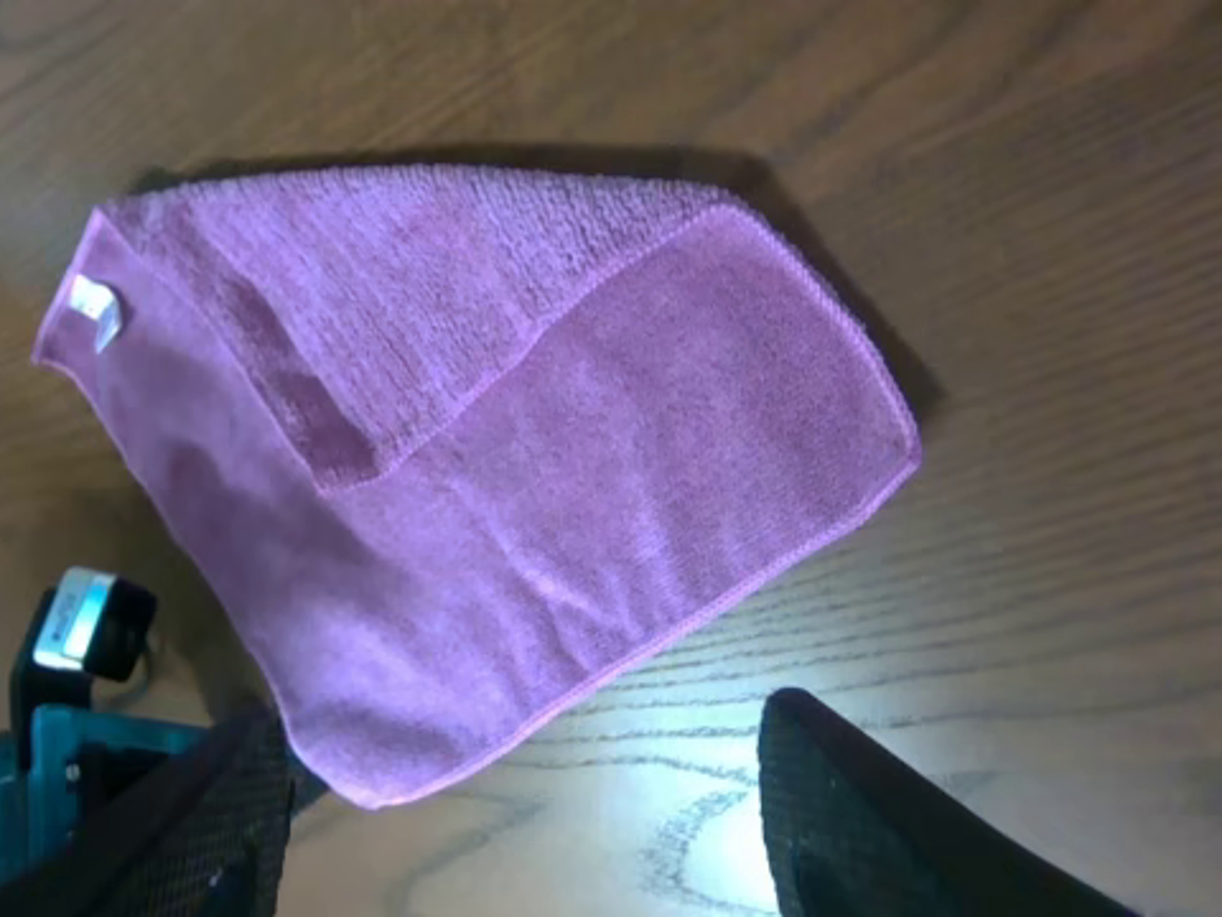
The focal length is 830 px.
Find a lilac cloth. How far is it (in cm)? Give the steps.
Location: (500, 406)
Opposite edges: (337, 171), (646, 653)
Span in the image = sqrt((646 - 337)**2 + (653 - 171)**2) = 573 px
Actual span ~ 21.1 cm
Distance = focal length * actual span / span in the image = 830 * 21.1 / 573 = 30.6 cm
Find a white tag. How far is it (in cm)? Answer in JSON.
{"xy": [92, 301], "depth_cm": 39.6}
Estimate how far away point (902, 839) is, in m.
0.061
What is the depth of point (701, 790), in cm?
29.1
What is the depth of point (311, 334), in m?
0.339
